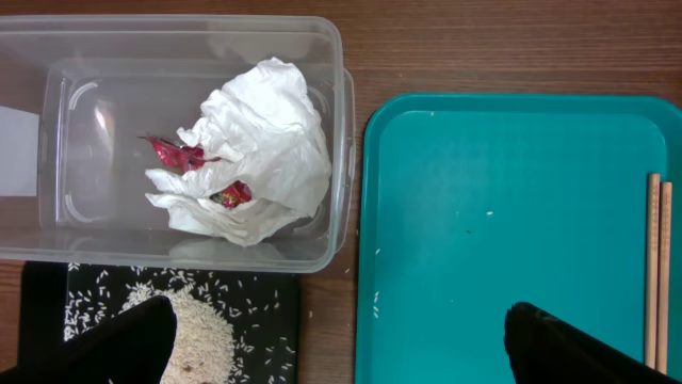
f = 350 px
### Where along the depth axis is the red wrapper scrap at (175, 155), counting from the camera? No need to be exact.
About 32cm.

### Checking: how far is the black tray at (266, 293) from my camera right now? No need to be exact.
About 35cm.

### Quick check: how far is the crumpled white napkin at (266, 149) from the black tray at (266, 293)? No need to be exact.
About 14cm.

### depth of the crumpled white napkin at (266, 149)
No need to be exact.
About 32cm.

